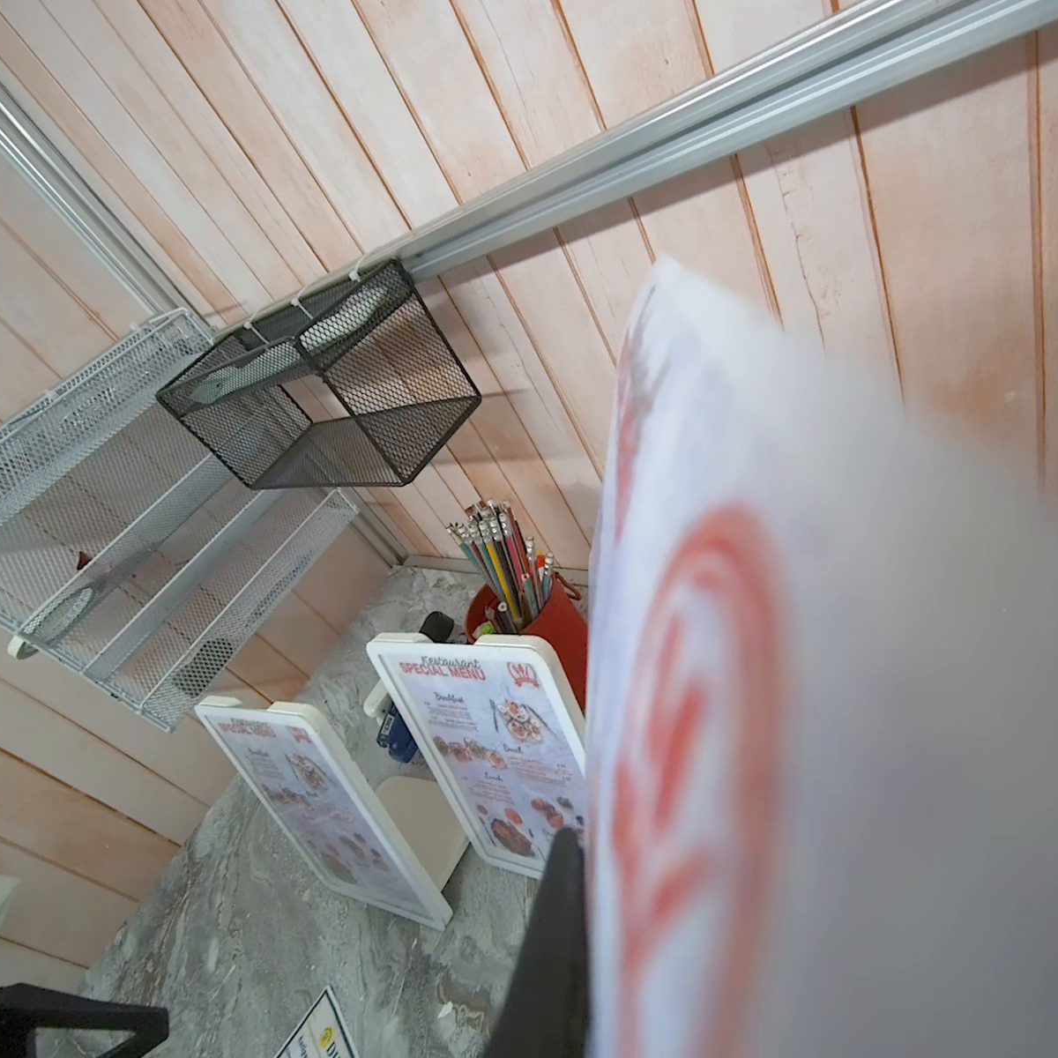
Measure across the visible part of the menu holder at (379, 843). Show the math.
Physical span: about 24.7 cm
Edges: (201, 720), (448, 878)
Apparent span = sqrt((448 - 201)^2 + (878 - 720)^2) = 293 px
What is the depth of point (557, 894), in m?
0.077
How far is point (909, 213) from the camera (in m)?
0.323
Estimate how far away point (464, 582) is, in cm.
82.3
